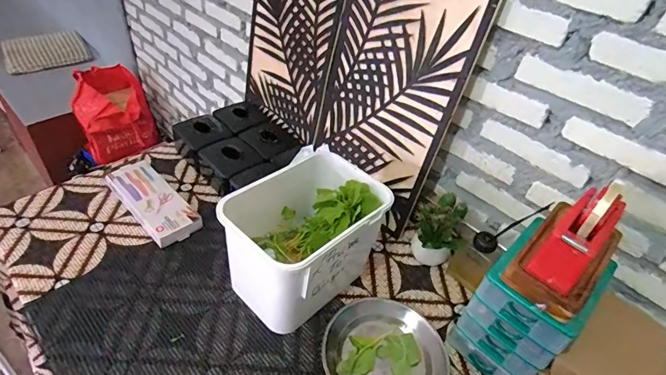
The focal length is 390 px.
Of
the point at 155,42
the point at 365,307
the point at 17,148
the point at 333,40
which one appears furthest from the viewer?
the point at 17,148

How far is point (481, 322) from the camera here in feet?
2.173

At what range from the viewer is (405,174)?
2.722 ft

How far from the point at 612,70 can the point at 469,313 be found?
0.424 m

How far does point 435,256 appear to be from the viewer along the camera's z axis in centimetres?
84.9

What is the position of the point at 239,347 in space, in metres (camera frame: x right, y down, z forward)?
(-0.161, 0.274, 0.676)

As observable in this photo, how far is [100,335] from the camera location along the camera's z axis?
2.156 ft

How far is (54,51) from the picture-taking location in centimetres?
198.3

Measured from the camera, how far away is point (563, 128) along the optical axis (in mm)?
653

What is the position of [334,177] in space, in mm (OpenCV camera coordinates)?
(2, -20, 768)

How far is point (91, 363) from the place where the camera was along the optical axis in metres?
0.620

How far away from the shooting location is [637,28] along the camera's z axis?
1.752ft

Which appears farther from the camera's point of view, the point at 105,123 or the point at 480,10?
the point at 105,123

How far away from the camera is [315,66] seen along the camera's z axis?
90.7 centimetres

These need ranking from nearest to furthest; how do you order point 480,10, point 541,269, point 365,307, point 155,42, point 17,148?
point 541,269, point 480,10, point 365,307, point 155,42, point 17,148

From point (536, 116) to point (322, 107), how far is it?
0.453 meters

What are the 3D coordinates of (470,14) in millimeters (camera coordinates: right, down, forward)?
(221, -280, 640)

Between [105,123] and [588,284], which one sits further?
[105,123]

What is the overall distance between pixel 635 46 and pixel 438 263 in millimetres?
500

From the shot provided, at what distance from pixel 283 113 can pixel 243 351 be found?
0.596m

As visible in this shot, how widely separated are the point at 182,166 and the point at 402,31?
24.91 inches

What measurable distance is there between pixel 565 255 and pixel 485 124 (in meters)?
0.299

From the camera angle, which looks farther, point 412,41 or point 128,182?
point 128,182
